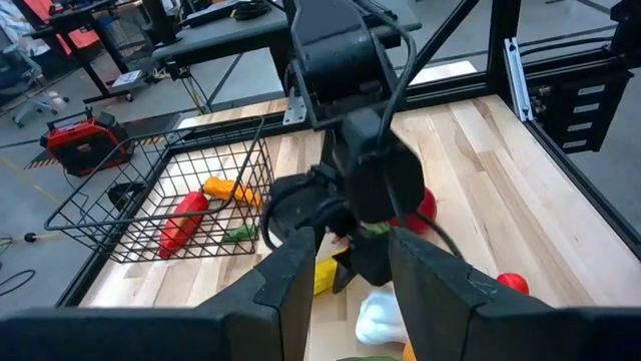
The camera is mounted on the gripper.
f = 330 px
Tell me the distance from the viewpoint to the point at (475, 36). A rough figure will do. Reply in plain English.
The depth is 283 centimeters.
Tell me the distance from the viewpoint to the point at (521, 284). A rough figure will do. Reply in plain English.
The depth is 33 centimeters.
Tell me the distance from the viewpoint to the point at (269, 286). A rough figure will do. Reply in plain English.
The depth is 7 centimeters.
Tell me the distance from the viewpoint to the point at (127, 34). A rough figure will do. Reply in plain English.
The depth is 389 centimeters.
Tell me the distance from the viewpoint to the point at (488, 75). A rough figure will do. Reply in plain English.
The depth is 64 centimeters.
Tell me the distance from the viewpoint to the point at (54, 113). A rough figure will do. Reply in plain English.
The depth is 370 centimeters.
